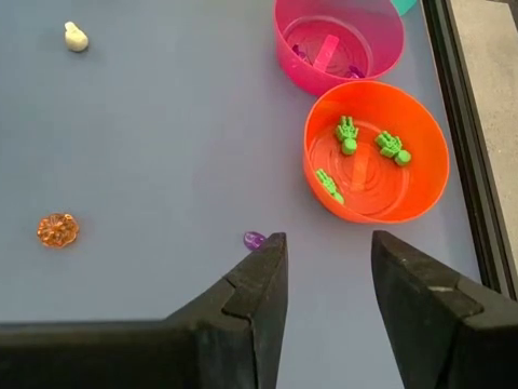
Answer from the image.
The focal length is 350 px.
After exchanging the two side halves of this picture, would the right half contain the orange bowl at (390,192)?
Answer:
No.
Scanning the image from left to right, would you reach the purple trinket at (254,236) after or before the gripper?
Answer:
Before.
